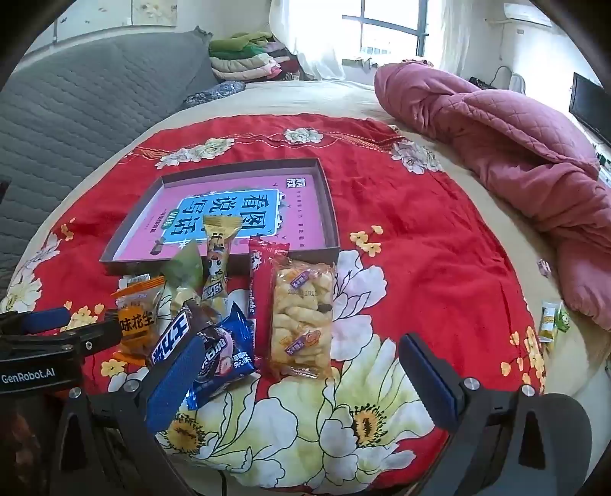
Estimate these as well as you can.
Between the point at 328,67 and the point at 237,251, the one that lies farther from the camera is the point at 328,67.
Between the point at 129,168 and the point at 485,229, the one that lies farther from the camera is the point at 129,168.
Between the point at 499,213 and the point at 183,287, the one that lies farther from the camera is the point at 499,213.
